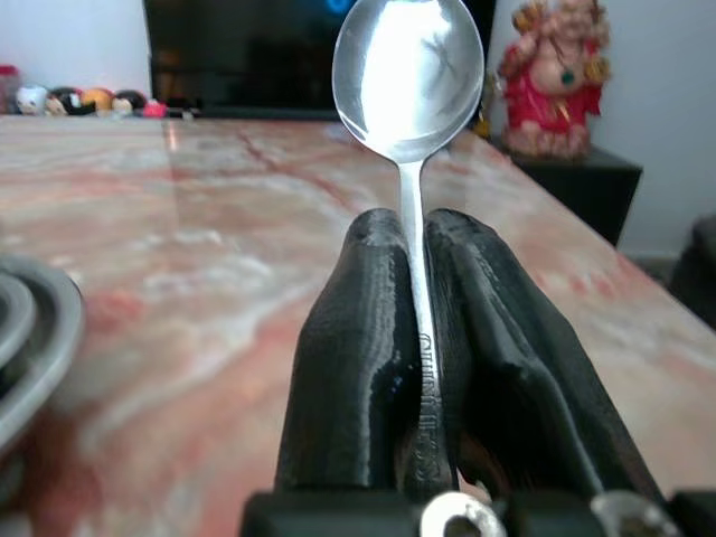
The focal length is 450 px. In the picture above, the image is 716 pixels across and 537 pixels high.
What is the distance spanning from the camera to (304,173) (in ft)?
1.780

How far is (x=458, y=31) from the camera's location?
123 mm

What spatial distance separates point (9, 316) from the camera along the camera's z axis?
181mm

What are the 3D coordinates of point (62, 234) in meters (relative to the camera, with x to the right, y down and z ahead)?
(-0.241, -0.023, 0.364)

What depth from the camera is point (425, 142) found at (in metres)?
0.121

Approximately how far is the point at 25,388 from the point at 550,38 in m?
1.538

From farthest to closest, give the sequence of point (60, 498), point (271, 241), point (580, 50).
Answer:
1. point (580, 50)
2. point (271, 241)
3. point (60, 498)

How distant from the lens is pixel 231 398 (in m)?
0.215

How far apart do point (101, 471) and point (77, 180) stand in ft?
1.346

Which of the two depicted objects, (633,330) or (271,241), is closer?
(633,330)

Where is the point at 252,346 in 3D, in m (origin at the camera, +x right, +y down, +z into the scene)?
(-0.059, 0.046, 0.251)

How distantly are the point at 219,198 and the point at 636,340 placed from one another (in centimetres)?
37.6

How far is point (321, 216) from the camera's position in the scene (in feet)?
1.392

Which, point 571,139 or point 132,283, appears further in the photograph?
point 571,139

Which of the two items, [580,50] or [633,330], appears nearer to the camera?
[633,330]

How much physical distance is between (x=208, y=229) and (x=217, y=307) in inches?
4.89

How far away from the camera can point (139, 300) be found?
28.5 centimetres

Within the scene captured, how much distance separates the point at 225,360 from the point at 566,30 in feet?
4.845

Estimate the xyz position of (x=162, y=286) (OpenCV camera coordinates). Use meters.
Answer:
(-0.131, 0.016, 0.301)

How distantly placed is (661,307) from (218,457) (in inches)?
12.01

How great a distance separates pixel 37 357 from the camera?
16.3cm

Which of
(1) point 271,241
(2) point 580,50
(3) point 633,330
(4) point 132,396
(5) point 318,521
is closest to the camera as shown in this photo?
(5) point 318,521

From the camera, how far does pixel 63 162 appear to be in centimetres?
54.4
